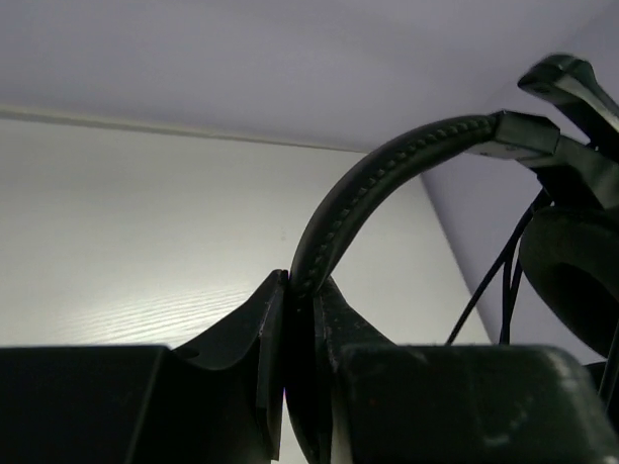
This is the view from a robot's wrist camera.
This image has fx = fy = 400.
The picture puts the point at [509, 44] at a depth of 0.700 metres.
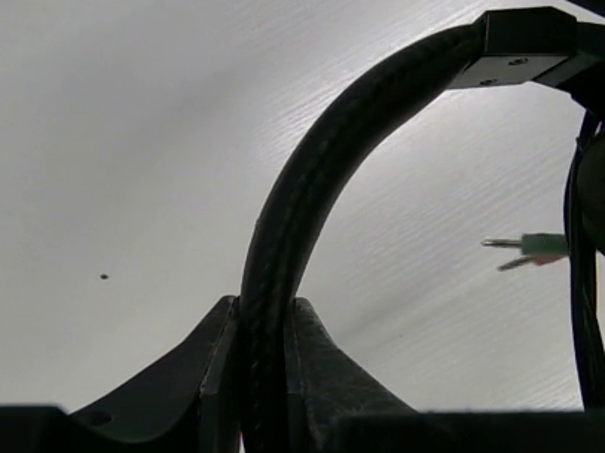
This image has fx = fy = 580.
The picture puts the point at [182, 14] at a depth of 0.388 metres.
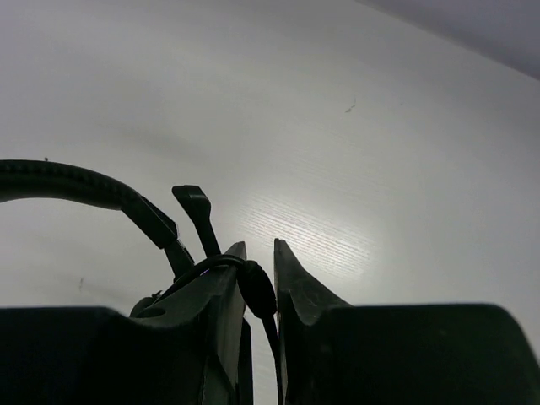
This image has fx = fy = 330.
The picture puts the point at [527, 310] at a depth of 0.417 metres.
